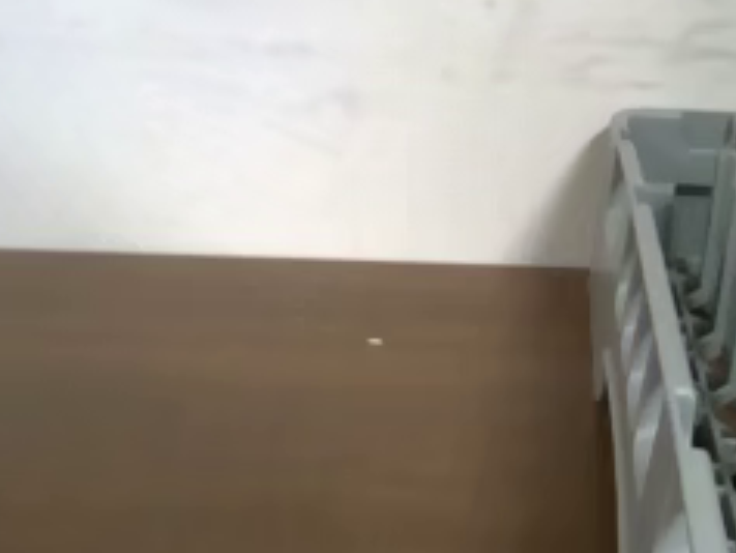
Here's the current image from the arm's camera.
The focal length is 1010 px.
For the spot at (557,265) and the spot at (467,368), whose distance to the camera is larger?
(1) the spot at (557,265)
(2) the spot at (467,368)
1

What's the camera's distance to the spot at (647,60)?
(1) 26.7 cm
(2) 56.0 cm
2

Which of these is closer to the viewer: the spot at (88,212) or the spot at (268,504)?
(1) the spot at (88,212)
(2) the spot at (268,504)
2

